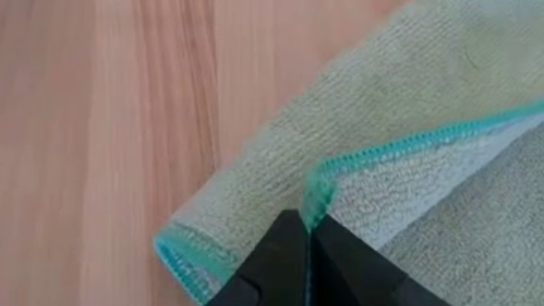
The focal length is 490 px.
**Question:** From the camera's point of view, which is nearer: the surface at <373, 78> or the surface at <412, 177>?
**Answer:** surface at <412, 177>

**Question:** The surface at <333, 17> is how far from the camera (inches)? Leave out the unit.
**Answer:** 8.0

**Question:** Work out how far the surface at <430, 44> is from the camera's viewpoint. Report lengths in inches. Leave out the unit.
**Answer:** 7.8

**Question:** How far from the camera would you say the surface at <123, 65> is (inches)? Leave out the unit.
**Answer:** 7.1

**Question:** So which is further, the surface at <517, 11> or the surface at <255, 203>?
**Answer:** surface at <517, 11>

**Question:** Estimate how far the surface at <333, 17> lies from the surface at <412, 177> in the physical scene. Report lengths in inches. Leave out the unit.
**Answer:** 3.2

**Question:** How distant is the surface at <517, 11> from the surface at <430, 44> (inches)? Leave out the unit.
**Answer:** 2.0

